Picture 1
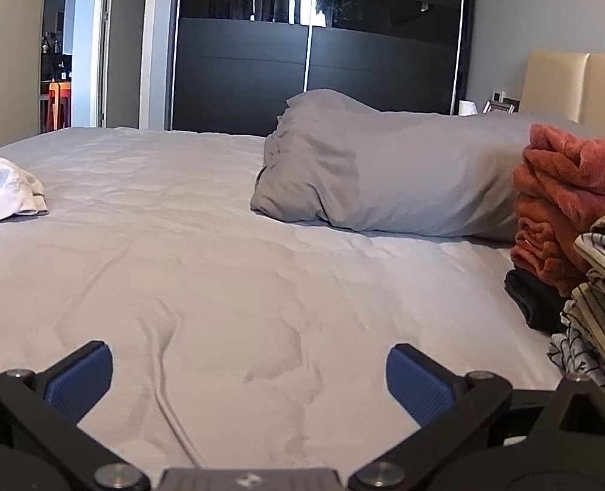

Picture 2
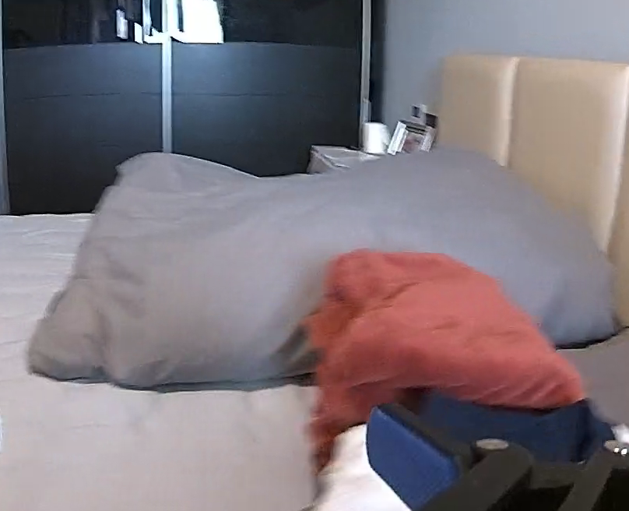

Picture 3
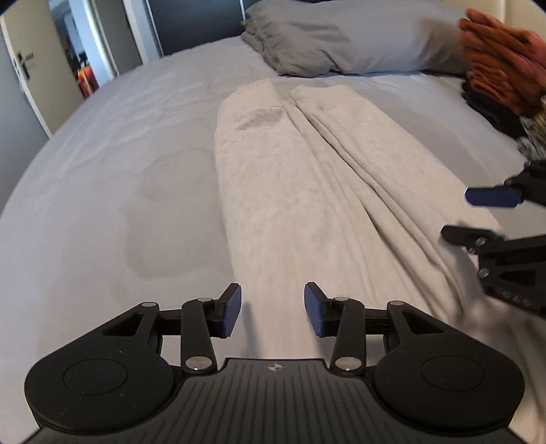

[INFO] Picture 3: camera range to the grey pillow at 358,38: 48 centimeters
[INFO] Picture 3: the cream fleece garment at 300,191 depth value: 23 centimeters
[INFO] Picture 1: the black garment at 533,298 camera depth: 54 centimeters
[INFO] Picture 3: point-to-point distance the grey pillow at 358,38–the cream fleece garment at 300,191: 54 centimeters
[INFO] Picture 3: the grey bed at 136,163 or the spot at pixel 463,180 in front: The spot at pixel 463,180
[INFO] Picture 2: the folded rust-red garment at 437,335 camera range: 47 centimeters
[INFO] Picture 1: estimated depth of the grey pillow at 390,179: 79 centimeters
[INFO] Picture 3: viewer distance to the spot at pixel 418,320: 8 centimeters
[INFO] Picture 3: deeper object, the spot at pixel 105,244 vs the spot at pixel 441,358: The spot at pixel 105,244
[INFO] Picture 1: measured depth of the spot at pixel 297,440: 32 centimeters
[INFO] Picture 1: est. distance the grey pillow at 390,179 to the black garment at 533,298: 35 centimeters
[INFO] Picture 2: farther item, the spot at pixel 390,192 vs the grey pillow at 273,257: The spot at pixel 390,192
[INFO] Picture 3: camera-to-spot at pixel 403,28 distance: 45 centimeters
